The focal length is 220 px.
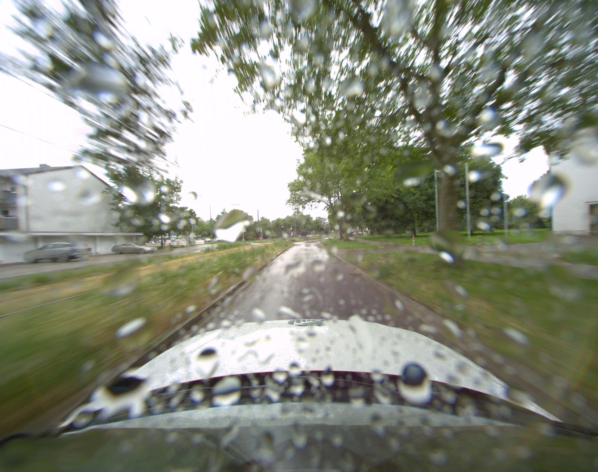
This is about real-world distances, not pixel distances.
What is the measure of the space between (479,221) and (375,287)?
89.2 ft

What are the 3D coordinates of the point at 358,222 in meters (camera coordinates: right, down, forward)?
(19.80, -4.34, 79.81)

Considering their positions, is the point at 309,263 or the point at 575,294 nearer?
the point at 575,294

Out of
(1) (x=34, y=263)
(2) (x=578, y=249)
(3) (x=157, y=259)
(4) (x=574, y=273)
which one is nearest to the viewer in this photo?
(4) (x=574, y=273)

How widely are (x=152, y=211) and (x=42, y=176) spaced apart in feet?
37.8

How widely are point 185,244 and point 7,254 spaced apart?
112 ft

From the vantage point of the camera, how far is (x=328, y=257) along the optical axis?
48.7 feet

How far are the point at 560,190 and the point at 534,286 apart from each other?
27331 millimetres

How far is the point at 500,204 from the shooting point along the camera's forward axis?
84.2ft

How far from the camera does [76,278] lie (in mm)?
10160

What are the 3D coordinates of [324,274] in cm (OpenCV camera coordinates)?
(84, 151, 860)

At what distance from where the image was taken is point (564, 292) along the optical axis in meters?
4.52

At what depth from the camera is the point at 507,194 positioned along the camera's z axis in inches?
1027

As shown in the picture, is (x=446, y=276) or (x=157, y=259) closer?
(x=446, y=276)

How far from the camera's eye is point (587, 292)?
4425mm

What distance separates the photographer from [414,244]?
66.7 feet

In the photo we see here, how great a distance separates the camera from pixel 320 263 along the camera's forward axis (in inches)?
469

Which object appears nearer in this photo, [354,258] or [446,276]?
[446,276]

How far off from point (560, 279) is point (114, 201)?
47081mm

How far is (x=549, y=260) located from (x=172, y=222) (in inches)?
1542

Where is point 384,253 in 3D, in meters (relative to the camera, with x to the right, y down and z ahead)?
(5.03, 1.18, 13.86)

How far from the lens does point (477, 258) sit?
9.62 m

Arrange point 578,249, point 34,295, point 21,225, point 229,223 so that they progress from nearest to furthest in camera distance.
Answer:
point 34,295
point 578,249
point 21,225
point 229,223
